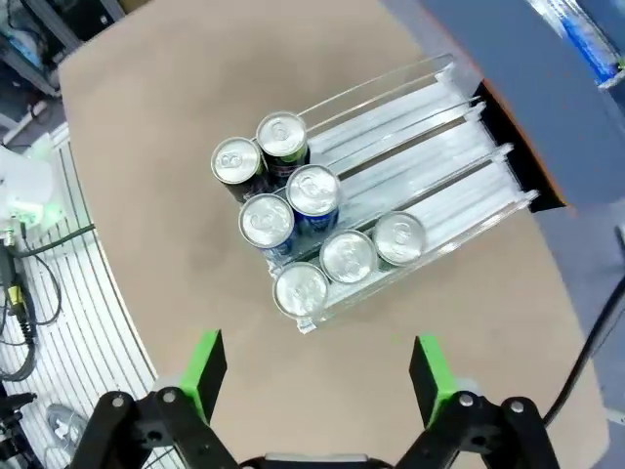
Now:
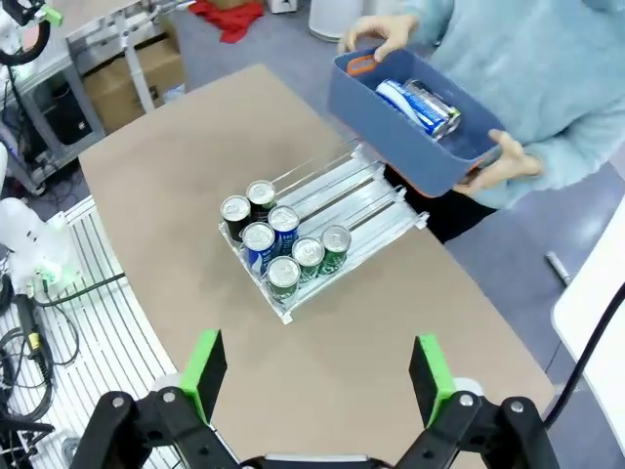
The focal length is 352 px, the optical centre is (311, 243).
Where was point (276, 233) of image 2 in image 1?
[298, 216]
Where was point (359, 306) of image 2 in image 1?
[415, 317]
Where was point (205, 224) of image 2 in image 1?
[206, 165]
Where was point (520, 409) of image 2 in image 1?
on the gripper
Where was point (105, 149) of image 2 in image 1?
[91, 54]
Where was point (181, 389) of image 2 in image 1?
on the gripper
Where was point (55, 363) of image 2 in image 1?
[37, 322]
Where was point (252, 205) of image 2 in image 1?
[265, 156]
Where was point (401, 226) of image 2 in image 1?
[497, 201]
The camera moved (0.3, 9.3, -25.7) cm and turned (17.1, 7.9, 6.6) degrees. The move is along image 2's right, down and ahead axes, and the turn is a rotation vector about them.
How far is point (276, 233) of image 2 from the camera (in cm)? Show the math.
Same point in image 1: (298, 216)
Lens distortion: small
With the camera's turn undone = (298, 216) rotated by (-17.1, -7.9, -6.6) degrees = (251, 327)
Disparity in y = 327 - 233 = 94 px
Pixels from centre = 327 - 243 = 84 px
Depth = (focal length * move down - pixels from centre * move ahead) / disparity = (352 * 9.3 - 84 * (-25.7)) / 94 = (3273.6 - (-2158.8)) / 94 = 5432.4 / 94 = 57.8 cm
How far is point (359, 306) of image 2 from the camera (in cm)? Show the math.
Same point in image 1: (415, 317)
Lens distortion: small
With the camera's turn undone = (415, 317) rotated by (-17.1, -7.9, -6.6) degrees = (387, 422)
Disparity in y = 422 - 306 = 116 px
Pixels from centre = 422 - 243 = 179 px
Depth = (focal length * move down - pixels from centre * move ahead) / disparity = (352 * 9.3 - 179 * (-25.7)) / 116 = (3273.6 - (-4600.3)) / 116 = 7873.9 / 116 = 67.9 cm
